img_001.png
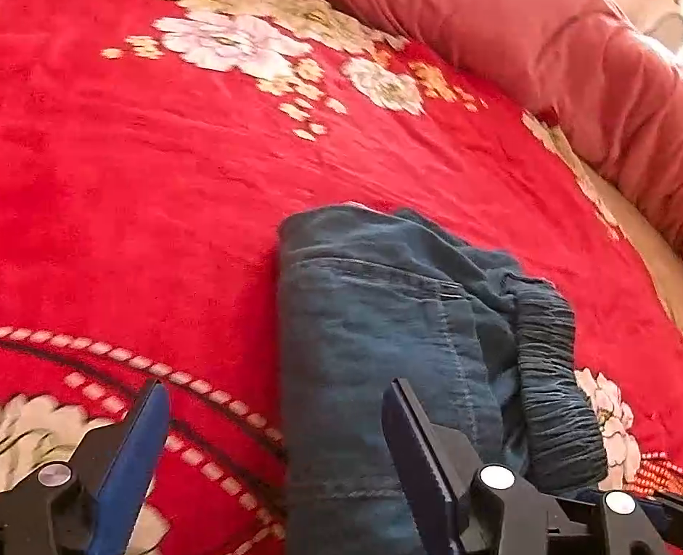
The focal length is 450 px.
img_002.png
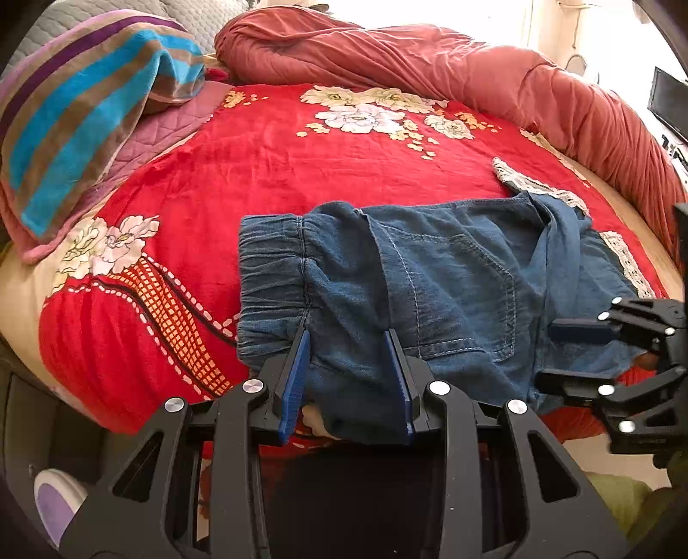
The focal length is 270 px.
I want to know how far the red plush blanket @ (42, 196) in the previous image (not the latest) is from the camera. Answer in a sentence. It's 0.196 m away.
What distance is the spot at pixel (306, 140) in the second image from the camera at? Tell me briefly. About 0.336 m from the camera.
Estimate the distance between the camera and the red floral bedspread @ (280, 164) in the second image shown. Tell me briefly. About 0.292 m.
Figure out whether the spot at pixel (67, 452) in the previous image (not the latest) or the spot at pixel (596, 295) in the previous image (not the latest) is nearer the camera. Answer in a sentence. The spot at pixel (67, 452) in the previous image (not the latest) is nearer the lens.
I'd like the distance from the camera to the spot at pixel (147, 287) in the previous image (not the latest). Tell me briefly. Looks like 0.190 m.
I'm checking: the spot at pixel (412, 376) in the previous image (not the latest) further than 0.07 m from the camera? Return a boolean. True
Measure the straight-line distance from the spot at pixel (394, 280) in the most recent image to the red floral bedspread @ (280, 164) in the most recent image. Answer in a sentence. My estimate is 0.234 m.
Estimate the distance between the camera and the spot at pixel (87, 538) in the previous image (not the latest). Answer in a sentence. It's 0.054 m away.
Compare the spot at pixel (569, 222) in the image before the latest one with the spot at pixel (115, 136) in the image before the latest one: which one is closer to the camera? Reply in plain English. The spot at pixel (115, 136) in the image before the latest one, by the look of it.
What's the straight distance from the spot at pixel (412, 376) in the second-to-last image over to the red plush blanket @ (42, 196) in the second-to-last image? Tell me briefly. Just about 0.204 m.
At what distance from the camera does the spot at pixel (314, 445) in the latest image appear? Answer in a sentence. The camera is 0.127 m from the spot at pixel (314, 445) in the latest image.
